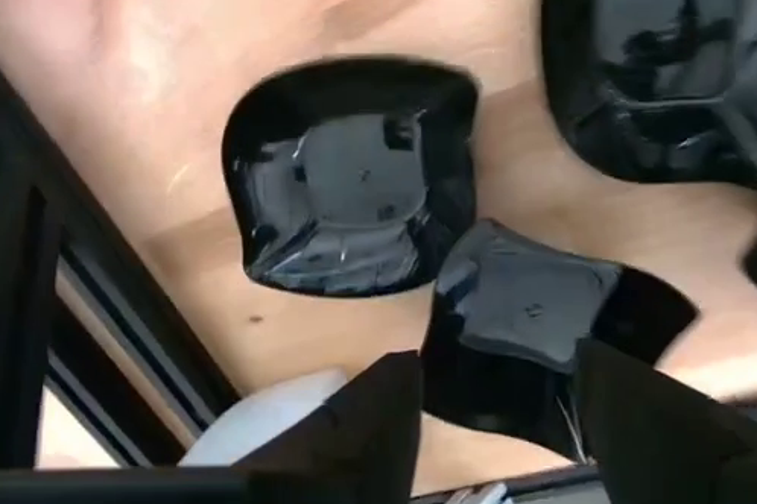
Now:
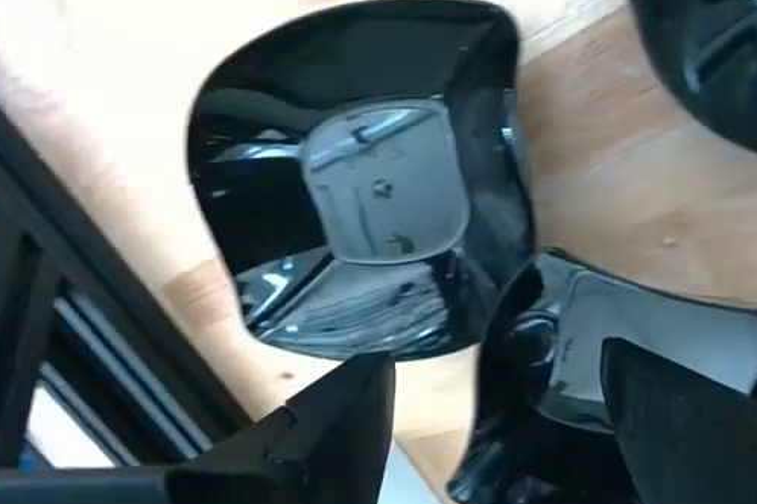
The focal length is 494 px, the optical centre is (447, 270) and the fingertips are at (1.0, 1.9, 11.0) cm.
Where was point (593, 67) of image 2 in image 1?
[515, 111]
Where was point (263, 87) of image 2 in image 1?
[285, 104]
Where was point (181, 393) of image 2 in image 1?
[171, 345]
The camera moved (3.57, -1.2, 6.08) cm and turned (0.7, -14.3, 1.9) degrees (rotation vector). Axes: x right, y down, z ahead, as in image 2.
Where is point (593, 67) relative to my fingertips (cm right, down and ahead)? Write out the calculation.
Same point in image 1: (515, 111)
Lens distortion: small
Corrected for the turn = (515, 111) rotated by (-0.7, 14.3, -1.9) degrees = (642, 103)
Parallax in x = 642 - 593 = 49 px
Pixels from centre = 642 - 447 = 195 px
Depth = (focal length × move right - pixels from centre × move ahead) / parallax = (494 × 3.57 - 195 × 6.08) / 49 = (1763.58 - 1185.6) / 49 = 577.98 / 49 = 11.8 cm
Right of the camera = (x - centre x) × depth / focal length = (593 - 447) × 11.8 / 494 = 3.5 cm
Down from the camera = (y - centre y) × depth / focal length = (67 - 270) × 11.8 / 494 = -4.8 cm
From the fingertips = (right, down, depth) - fingertips = (3.5, -4.8, 11.8) - (1.0, 1.9, 11.0) = (2.5, -6.7, 0.8) cm
If I closed now, would that point be between the fingertips? no
